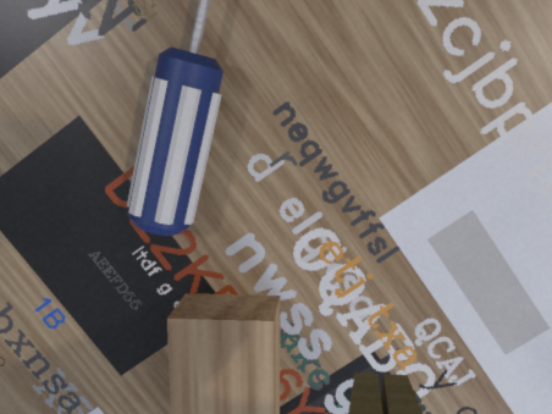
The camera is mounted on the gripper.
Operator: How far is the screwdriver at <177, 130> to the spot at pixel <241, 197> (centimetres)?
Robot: It comes to 3.6 cm.
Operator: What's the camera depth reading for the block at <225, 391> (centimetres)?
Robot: It's roughly 19.3 cm from the lens.
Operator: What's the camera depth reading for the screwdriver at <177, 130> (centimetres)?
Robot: Maybe 18.3 cm.
